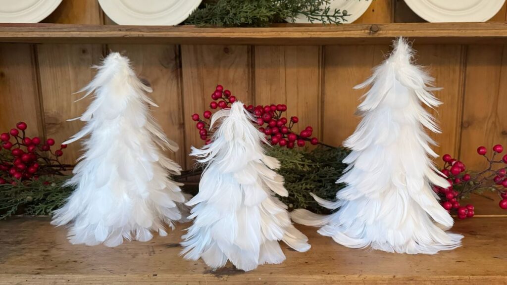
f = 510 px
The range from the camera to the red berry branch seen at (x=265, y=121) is 82.4 cm.
